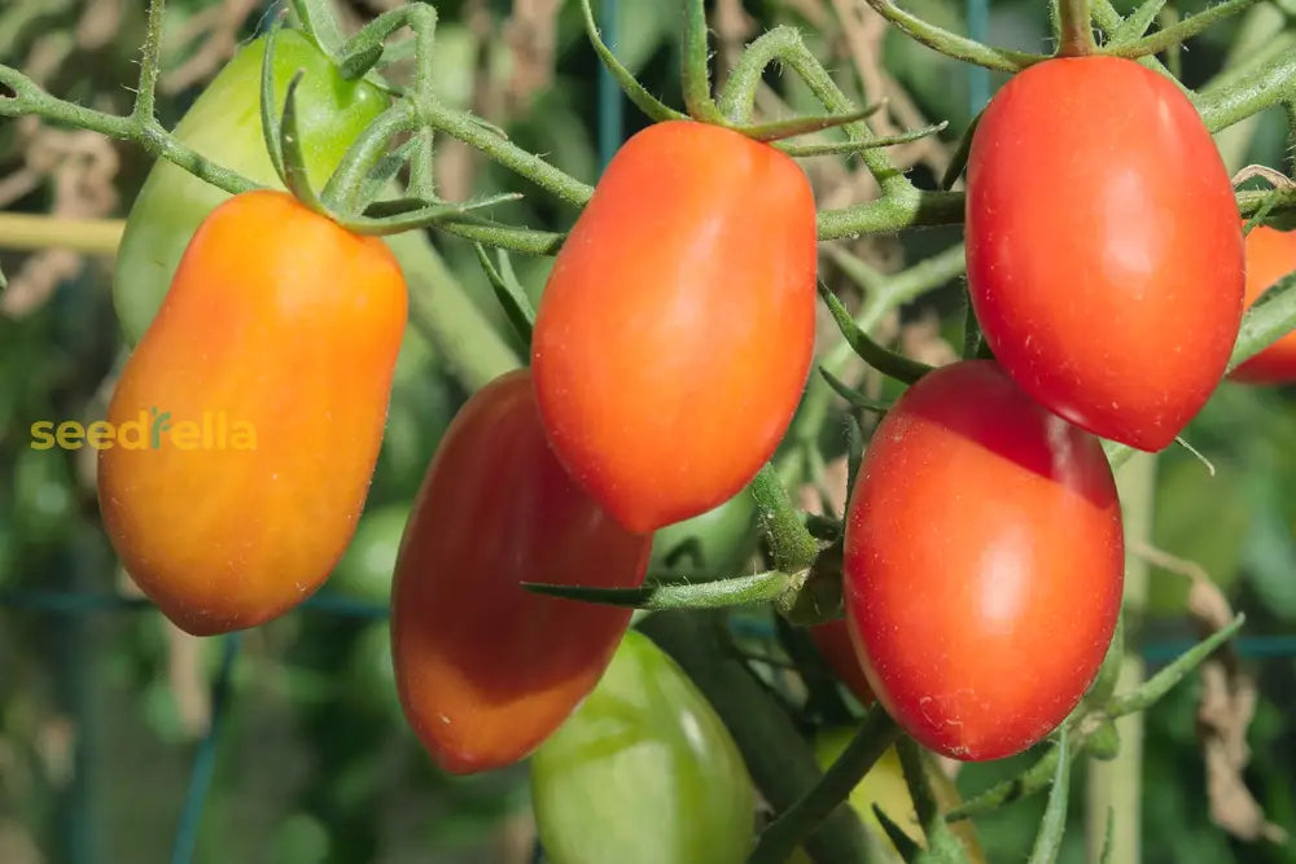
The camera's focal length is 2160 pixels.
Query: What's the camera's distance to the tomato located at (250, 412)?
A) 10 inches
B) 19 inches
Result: A)
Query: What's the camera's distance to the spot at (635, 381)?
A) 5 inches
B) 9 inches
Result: B)
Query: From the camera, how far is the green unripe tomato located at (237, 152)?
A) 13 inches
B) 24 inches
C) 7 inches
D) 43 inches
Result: A)
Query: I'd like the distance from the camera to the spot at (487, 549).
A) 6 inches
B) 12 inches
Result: B)
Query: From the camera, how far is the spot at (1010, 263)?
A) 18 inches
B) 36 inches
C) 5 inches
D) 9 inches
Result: D)
